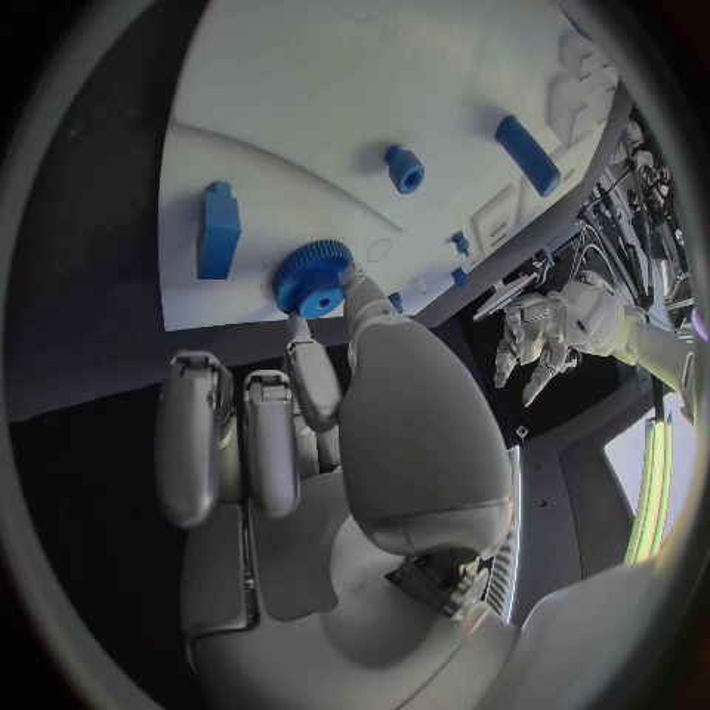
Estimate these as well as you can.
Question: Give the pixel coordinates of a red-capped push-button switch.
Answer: I can't spot any red-capped push-button switch.

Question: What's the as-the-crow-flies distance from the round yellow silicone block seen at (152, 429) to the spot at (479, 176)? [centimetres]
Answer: This image doesn't seem to have a round yellow silicone block in it.

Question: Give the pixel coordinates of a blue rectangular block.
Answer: (219, 231)

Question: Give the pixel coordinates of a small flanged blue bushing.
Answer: (403, 166)

